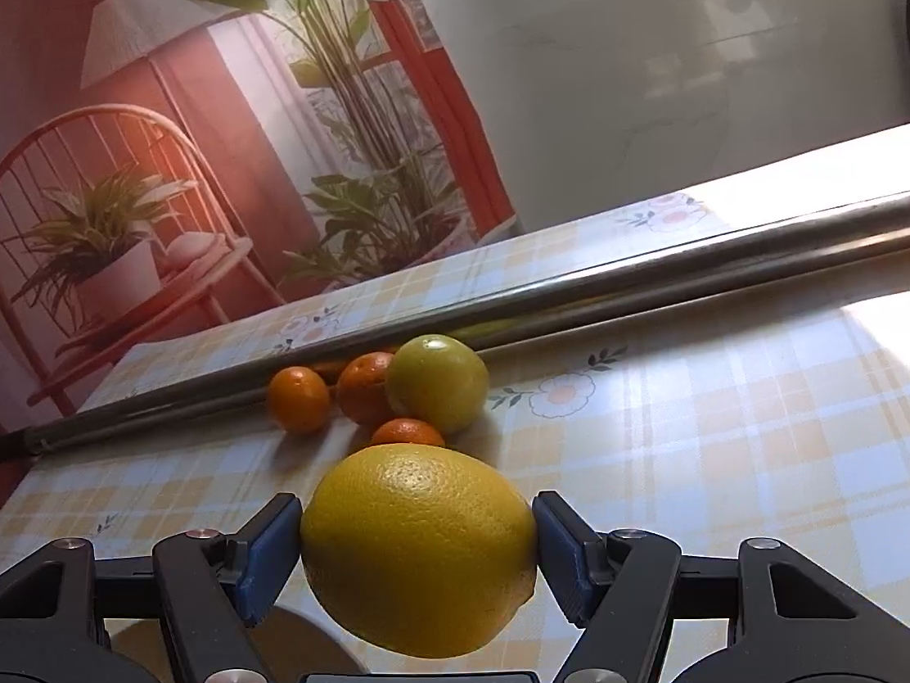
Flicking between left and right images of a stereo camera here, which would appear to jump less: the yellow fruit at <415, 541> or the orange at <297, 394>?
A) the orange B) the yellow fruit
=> A
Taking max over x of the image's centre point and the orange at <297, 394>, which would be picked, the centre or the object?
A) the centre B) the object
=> A
